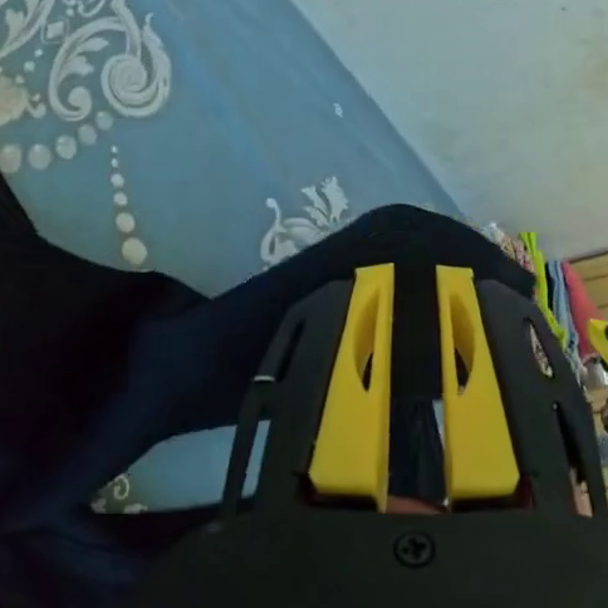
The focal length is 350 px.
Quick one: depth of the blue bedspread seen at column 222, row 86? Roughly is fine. Approximately 31 cm.
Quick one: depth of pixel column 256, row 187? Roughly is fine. Approximately 33 cm.
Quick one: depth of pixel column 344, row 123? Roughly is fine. Approximately 47 cm.
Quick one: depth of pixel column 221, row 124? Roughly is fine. Approximately 30 cm.
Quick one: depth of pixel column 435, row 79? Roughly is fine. Approximately 52 cm.
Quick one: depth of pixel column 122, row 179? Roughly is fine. Approximately 23 cm.
